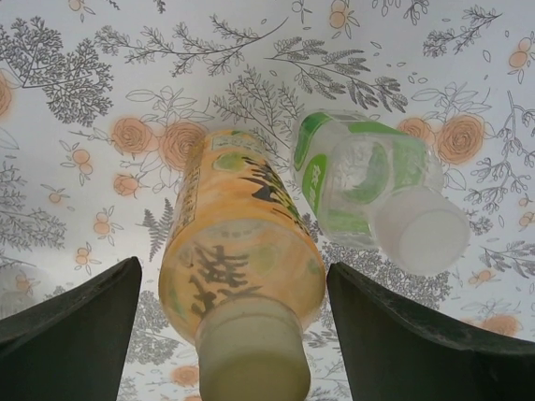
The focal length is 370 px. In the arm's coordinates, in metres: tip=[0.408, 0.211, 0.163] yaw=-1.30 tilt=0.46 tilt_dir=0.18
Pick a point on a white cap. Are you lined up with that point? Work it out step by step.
White cap: at (255, 374)
Where the gripper would land: (233, 266)
Gap right in the image ≈ 0.004 m
Gap up in the image ≈ 0.002 m
Image right, in the arm's axes = (cos(yaw), sin(yaw)) = (cos(-1.30), sin(-1.30)) = (0.267, -0.964)
Image up, in the arm's axes = (-sin(yaw), cos(yaw)) = (0.964, 0.267)
Move = gap right · image right + gap up · image up = 0.004 · (0.267, -0.964) + 0.002 · (0.964, 0.267) = (0.003, -0.003) m
Goal = tip + move = (0.408, 0.211) + (0.003, -0.003) = (0.411, 0.208) m
Length of the move = √(0.003² + (-0.003)²) = 0.004 m
Lined up (within 0.02 m)? 0.004 < 0.02, so yes
